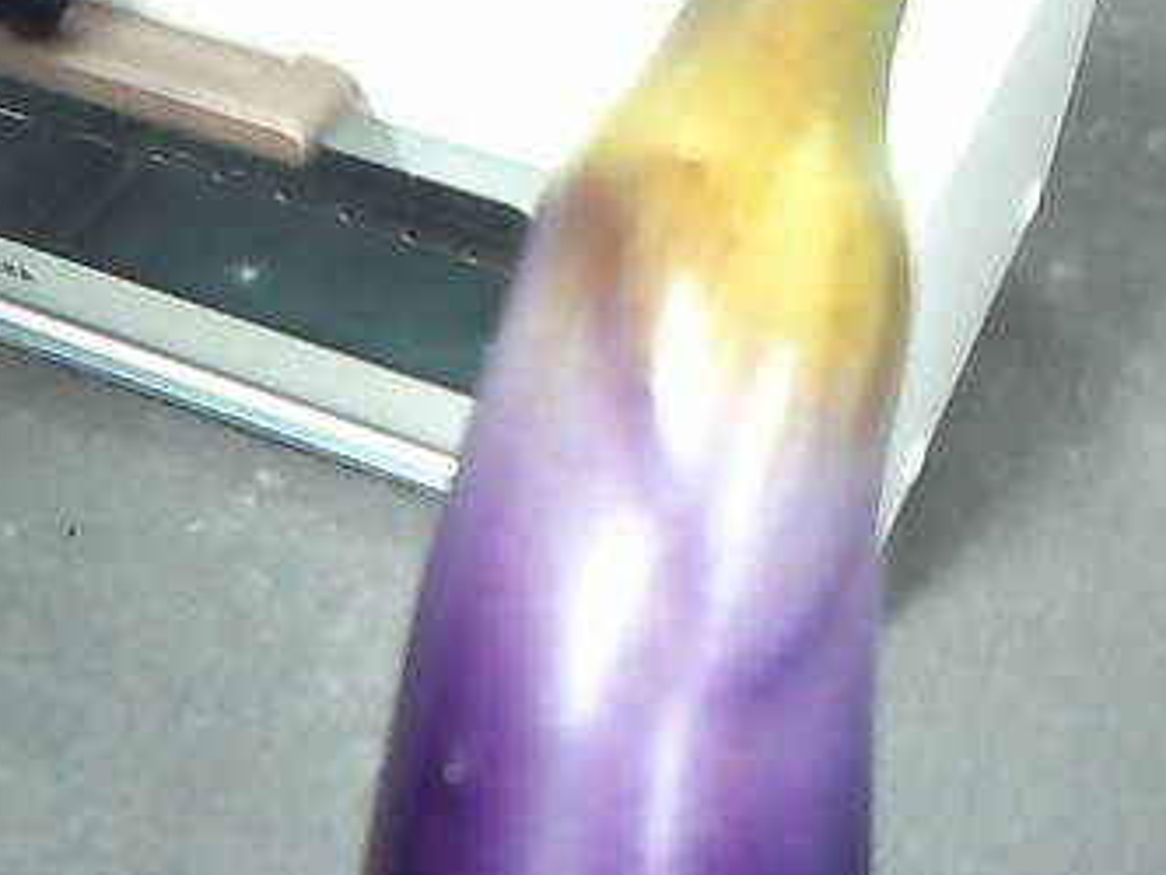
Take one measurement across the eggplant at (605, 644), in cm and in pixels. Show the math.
Real span: about 2.8 cm
Endpoints: (411, 632), (872, 661)
Apparent span = sqrt((872 - 411)^2 + (661 - 632)^2) = 462 px
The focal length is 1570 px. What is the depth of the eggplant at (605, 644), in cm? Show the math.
Depth = focal length * real span / apparent span = 1570 * 2.8 / 462 = 9.5 cm
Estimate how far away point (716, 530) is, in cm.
8.9
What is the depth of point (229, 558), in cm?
53.7
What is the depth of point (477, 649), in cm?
9.2
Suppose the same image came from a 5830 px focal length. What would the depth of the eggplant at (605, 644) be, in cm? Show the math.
Depth = focal length * real span / apparent span = 5830 * 2.8 / 462 = 35.3 cm
